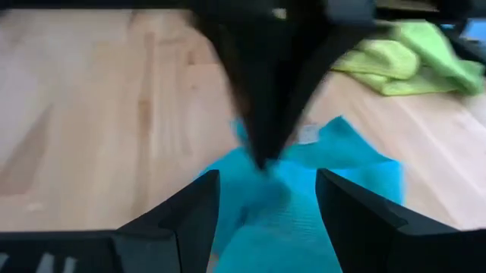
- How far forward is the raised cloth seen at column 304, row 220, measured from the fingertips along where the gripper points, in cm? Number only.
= 7.2
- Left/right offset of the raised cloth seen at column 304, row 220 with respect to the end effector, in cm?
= right: 3.8
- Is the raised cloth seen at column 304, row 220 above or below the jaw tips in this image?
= below
